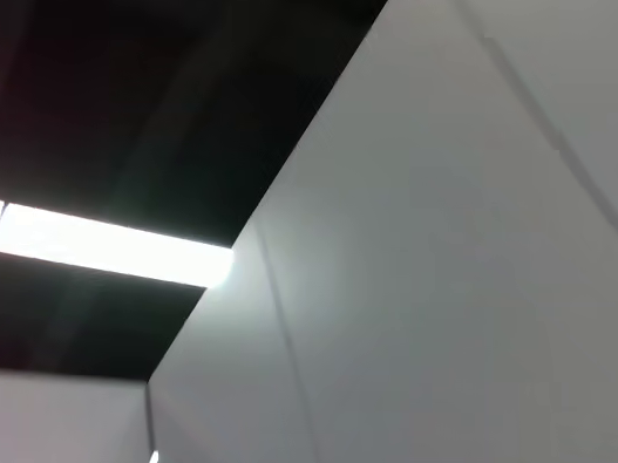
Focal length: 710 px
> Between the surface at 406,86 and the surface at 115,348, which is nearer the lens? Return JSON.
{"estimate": "surface at 406,86"}
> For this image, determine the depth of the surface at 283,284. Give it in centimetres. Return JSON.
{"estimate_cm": 93.0}
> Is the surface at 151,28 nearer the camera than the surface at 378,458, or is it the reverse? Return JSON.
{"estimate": "surface at 378,458"}
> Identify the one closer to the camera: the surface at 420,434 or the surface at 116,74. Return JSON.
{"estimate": "surface at 420,434"}
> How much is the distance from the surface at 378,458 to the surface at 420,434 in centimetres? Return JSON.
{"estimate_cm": 6.6}
